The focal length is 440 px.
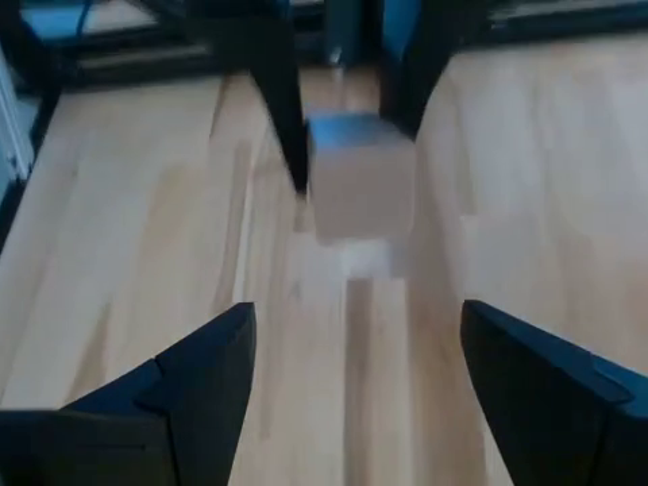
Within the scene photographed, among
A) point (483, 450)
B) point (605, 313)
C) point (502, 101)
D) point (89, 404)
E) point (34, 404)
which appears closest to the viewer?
point (89, 404)

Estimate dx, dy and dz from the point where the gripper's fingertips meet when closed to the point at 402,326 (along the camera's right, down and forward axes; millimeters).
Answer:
(46, 40, 203)

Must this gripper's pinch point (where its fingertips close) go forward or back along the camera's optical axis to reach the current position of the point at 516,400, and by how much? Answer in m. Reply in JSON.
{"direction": "back", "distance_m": 0.028}

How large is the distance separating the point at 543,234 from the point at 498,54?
18.8 centimetres

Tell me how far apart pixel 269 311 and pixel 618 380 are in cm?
28.1

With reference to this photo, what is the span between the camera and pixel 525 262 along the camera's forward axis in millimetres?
318

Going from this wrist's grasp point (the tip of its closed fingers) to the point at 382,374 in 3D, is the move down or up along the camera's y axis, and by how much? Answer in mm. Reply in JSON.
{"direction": "down", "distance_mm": 71}

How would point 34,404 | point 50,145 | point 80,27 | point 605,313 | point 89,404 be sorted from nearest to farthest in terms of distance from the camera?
point 89,404 → point 605,313 → point 34,404 → point 50,145 → point 80,27

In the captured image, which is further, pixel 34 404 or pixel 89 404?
pixel 34 404

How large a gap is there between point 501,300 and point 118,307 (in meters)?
0.30

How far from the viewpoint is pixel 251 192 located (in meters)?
0.38

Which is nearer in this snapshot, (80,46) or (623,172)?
(623,172)

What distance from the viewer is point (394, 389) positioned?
0.964 feet

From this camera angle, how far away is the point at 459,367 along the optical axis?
29.4cm

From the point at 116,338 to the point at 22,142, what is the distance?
0.24 m

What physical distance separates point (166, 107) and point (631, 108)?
0.42 m

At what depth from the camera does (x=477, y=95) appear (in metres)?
0.39

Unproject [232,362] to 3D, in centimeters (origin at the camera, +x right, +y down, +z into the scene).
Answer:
(-1.8, 2.3, 8.5)

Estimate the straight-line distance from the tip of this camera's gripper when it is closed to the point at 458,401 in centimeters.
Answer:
21.0

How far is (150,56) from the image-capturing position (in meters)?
0.46

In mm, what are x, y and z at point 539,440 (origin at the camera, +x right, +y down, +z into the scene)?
(37, 34, 75)

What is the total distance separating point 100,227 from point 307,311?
20.9 centimetres

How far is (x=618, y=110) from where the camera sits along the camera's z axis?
1.185 feet

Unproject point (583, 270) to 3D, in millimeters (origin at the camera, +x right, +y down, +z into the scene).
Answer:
(184, 20, 309)

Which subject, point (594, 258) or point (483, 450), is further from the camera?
point (594, 258)

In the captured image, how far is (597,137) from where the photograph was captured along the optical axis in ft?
1.16

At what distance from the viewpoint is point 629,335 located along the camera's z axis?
0.29 metres
